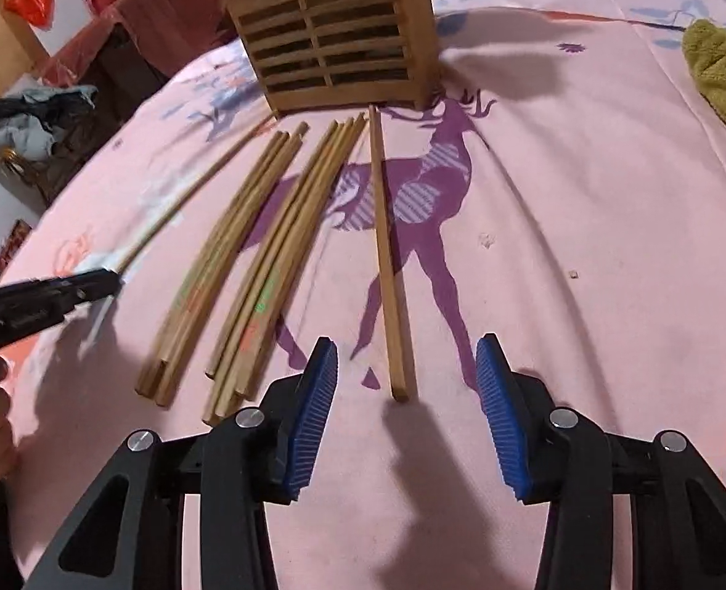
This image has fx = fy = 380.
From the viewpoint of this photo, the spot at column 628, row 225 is 14cm away.
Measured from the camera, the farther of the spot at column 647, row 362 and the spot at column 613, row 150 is the spot at column 613, row 150.
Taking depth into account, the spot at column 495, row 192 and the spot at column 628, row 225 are 7cm apart.
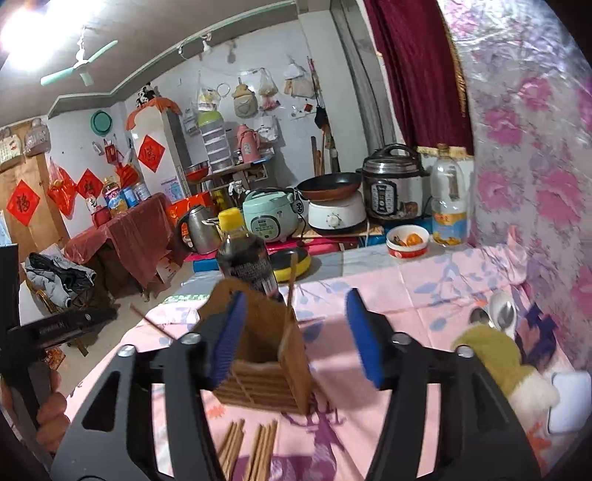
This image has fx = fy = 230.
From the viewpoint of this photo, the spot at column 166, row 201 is 197cm away.
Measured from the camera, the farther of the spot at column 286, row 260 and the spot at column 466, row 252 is the spot at column 286, row 260.
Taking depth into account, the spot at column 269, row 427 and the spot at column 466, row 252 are 55cm apart.
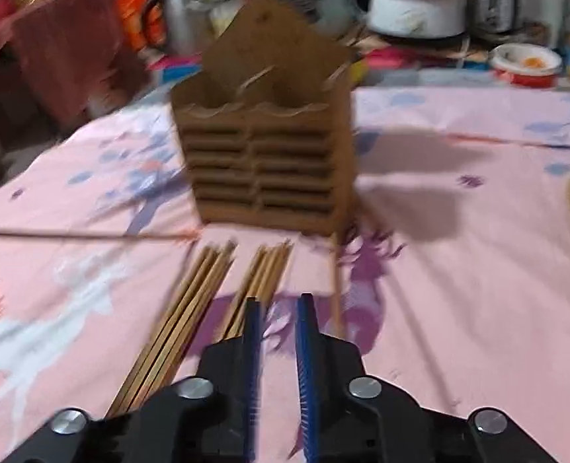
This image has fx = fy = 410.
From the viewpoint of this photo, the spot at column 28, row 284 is 34cm away.
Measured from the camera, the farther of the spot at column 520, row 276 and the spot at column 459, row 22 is the spot at column 459, row 22.
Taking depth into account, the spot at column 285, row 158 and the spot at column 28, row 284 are 28cm apart.
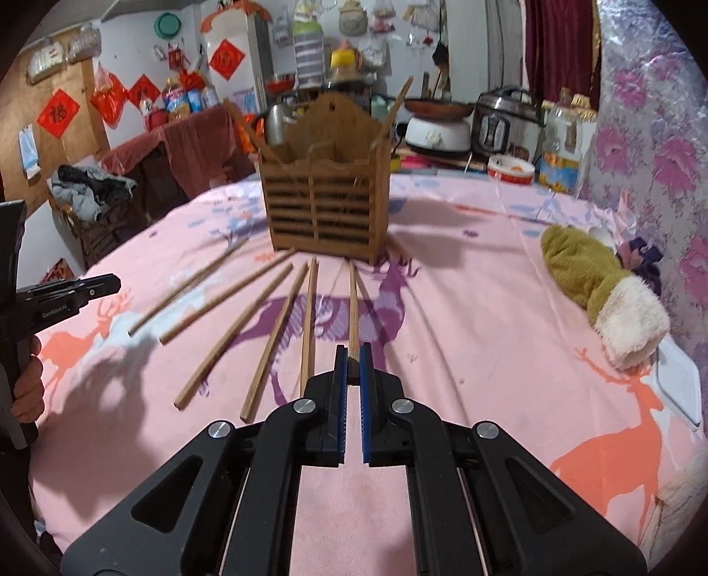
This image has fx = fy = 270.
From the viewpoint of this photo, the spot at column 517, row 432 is 14cm away.
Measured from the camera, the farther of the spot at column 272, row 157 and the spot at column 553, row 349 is the spot at column 272, row 157.
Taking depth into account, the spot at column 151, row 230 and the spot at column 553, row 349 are 73cm apart.
